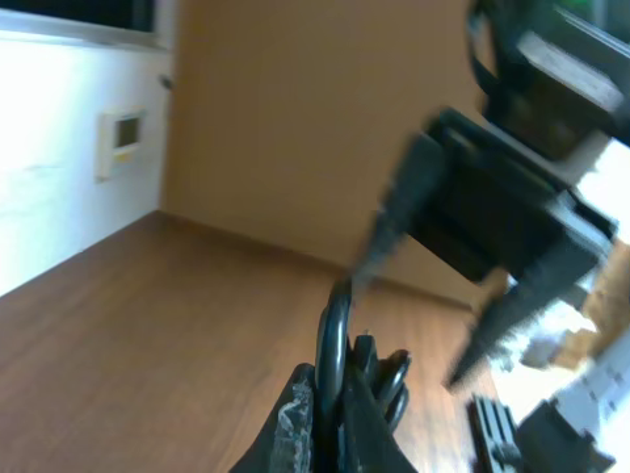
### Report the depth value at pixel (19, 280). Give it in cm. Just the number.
69.2

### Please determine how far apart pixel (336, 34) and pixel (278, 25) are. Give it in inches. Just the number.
4.9

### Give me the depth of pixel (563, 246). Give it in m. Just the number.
0.175

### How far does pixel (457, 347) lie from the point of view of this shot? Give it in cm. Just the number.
82.5

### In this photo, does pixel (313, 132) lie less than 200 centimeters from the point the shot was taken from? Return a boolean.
True

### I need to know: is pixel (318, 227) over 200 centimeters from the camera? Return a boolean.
False

